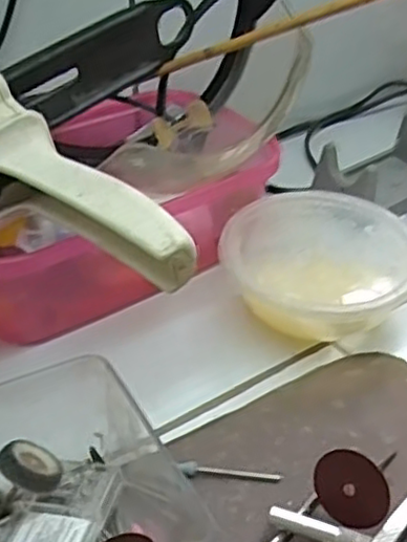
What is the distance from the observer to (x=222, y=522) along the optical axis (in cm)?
27.9

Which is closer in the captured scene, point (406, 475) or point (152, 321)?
point (406, 475)

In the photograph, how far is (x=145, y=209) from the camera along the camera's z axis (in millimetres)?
282

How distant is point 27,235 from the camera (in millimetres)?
337

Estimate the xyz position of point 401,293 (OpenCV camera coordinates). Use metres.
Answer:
(0.098, 0.011, 0.342)

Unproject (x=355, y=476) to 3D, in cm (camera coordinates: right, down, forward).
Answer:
(6.1, 8.3, 27.4)

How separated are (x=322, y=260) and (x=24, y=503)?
188mm

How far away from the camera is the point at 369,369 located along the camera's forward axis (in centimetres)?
35.2

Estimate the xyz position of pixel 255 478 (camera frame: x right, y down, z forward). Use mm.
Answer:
(22, 90, 296)

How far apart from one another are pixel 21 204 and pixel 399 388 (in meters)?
0.198

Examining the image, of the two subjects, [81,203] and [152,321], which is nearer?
[81,203]

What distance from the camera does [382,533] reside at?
0.265 m

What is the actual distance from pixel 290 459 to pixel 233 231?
0.131 m

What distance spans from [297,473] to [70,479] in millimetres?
97

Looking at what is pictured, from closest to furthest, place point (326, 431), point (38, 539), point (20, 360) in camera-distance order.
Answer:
point (38, 539) < point (326, 431) < point (20, 360)

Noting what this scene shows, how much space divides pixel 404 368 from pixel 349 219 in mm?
91

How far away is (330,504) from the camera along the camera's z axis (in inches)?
11.06

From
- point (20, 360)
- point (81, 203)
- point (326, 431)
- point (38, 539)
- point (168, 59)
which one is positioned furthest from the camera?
point (168, 59)

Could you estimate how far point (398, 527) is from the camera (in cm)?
26.6

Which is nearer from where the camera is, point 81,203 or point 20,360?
point 81,203

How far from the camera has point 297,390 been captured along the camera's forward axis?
0.339m

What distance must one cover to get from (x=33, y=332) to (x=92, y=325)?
1.20 inches

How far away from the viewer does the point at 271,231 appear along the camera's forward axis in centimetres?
38.2
